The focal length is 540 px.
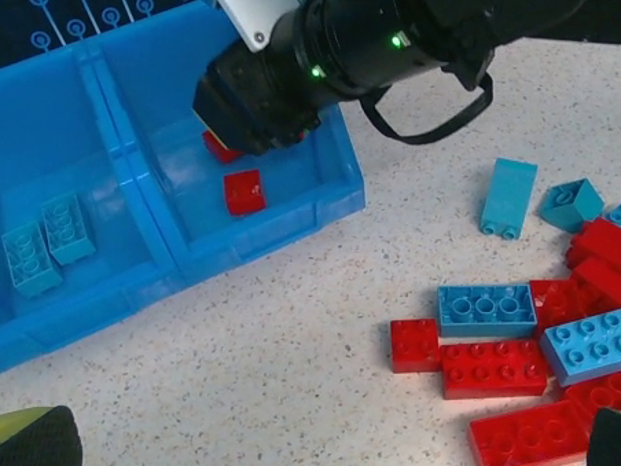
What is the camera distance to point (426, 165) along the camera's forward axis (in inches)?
19.16

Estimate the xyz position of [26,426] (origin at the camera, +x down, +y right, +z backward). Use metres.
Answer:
(0.029, -0.043, -0.080)

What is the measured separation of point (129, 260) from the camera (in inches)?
18.06

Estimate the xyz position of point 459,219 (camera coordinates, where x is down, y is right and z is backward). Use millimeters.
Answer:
(-11, 125, -443)

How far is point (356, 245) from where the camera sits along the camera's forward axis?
1.447 feet

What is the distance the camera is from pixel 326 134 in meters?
0.409

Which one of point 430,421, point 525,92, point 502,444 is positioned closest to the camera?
point 502,444

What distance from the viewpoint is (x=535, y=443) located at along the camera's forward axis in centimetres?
30.7

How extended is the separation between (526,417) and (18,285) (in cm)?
38.5

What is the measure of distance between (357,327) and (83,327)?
0.656ft

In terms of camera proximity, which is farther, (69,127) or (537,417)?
(69,127)

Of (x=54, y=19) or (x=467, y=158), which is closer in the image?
(x=467, y=158)

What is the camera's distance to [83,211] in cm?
48.7

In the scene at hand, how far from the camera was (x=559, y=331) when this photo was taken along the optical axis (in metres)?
0.324

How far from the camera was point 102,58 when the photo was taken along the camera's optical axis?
460 millimetres

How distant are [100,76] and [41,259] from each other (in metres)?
0.159

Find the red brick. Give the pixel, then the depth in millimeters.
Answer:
(243, 191), 460 millimeters

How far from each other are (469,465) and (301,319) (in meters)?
0.153
